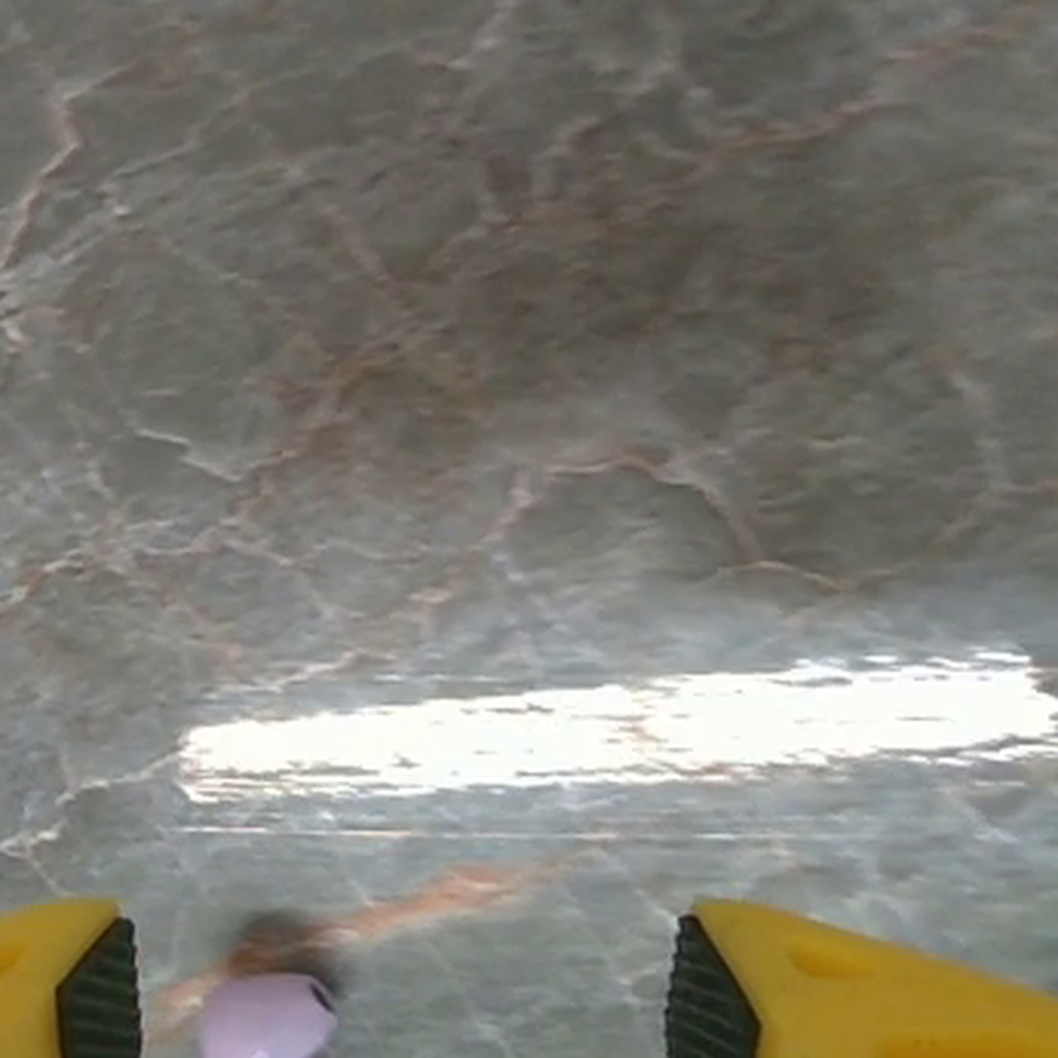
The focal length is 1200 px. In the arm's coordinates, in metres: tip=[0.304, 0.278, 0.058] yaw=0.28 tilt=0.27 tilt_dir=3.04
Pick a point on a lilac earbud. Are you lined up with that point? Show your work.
Lilac earbud: at (268, 1025)
Where the gripper would land: (496, 701)
Gap right in the image ≈ -0.025 m
Gap up in the image ≈ -0.043 m
Image right, in the arm's axes = (cos(yaw), sin(yaw)) = (cos(0.28), sin(0.28)) = (0.961, 0.276)
Image up, in the arm's axes = (-sin(yaw), cos(yaw)) = (-0.276, 0.961)
Move = gap right · image right + gap up · image up = -0.025 · (0.961, 0.276) + (-0.043) · (-0.276, 0.961) = (-0.012, -0.048) m
New position = tip + move = (0.304, 0.278) + (-0.012, -0.048) = (0.292, 0.230) m
Distance to move = √((-0.012)² + (-0.048)²) = 0.049 m
Lined up (within 0.02 m)? 0.049 ≥ 0.02, so no
